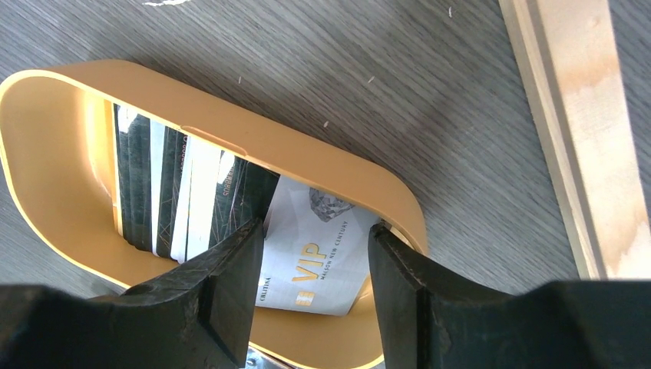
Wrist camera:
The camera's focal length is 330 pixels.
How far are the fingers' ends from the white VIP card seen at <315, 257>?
17 millimeters

